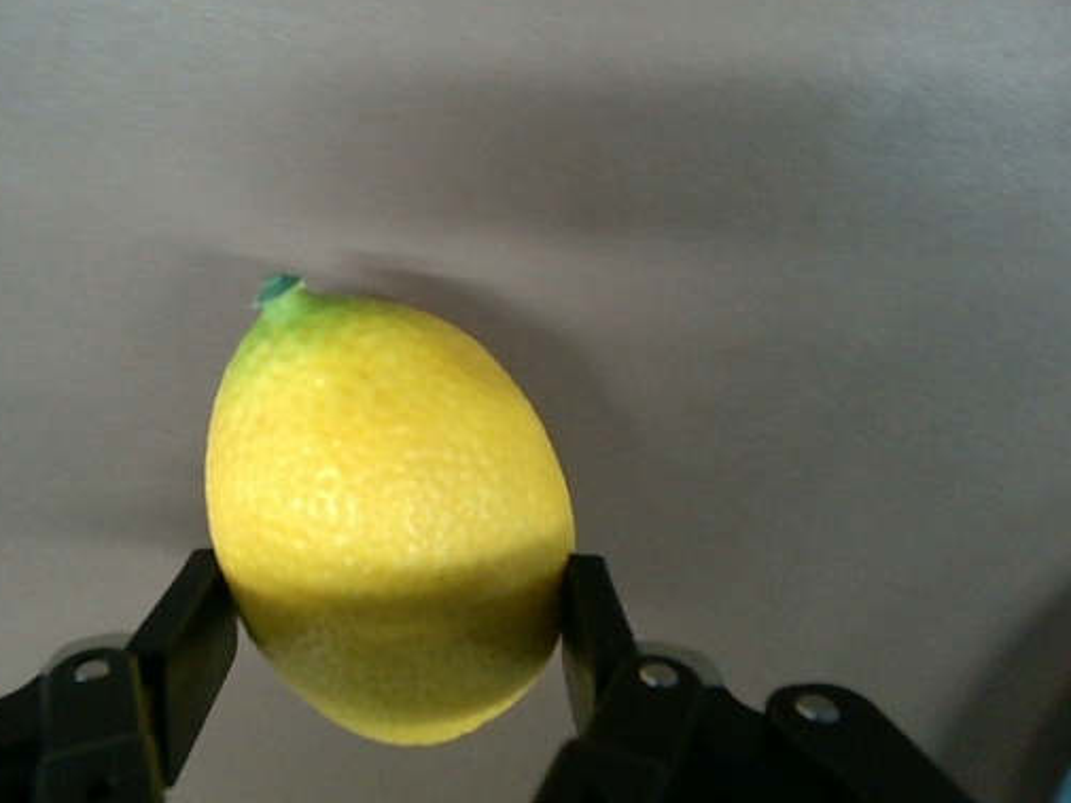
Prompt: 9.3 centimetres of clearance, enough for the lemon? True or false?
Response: True

